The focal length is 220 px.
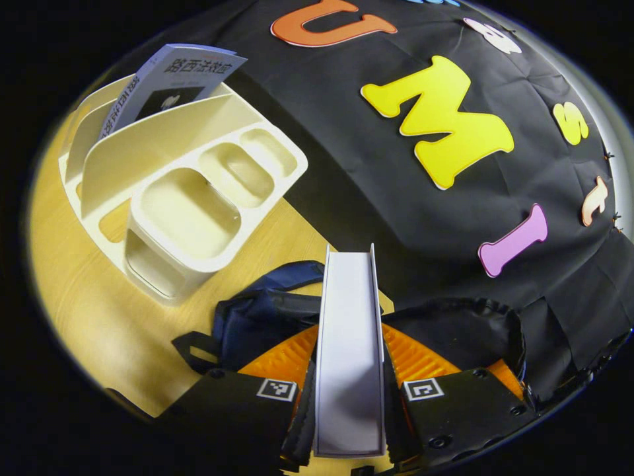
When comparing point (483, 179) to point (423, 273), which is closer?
point (483, 179)

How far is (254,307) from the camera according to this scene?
0.265 metres

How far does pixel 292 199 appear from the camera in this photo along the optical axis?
0.539 m

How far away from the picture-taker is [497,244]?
1.402 ft

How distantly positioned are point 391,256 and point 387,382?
0.536 metres

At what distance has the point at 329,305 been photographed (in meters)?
0.128

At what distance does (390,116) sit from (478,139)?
9.24 inches

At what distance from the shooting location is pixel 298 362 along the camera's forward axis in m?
0.090

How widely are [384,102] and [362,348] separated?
1.684 feet

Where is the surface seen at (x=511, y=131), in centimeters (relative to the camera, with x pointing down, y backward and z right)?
(-33.6, -29.4, 49.2)

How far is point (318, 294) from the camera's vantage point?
1.443 ft

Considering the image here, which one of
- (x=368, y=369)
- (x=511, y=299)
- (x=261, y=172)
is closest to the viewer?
(x=368, y=369)

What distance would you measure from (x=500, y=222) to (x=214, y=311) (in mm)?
674

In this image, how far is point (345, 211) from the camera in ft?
1.738

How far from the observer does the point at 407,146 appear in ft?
1.359

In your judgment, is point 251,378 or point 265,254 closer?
point 251,378

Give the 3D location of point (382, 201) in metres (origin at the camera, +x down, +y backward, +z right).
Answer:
(-0.105, -0.495, 0.160)

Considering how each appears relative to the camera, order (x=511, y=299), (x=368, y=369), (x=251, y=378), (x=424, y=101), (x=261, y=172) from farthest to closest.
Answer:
(x=511, y=299)
(x=424, y=101)
(x=261, y=172)
(x=368, y=369)
(x=251, y=378)

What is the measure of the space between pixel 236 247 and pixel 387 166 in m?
0.416

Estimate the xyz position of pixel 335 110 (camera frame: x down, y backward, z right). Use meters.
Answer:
(-0.329, -0.391, 0.028)

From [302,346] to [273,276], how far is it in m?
0.258

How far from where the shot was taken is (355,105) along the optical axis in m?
0.380

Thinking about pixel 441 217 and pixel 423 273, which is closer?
pixel 441 217
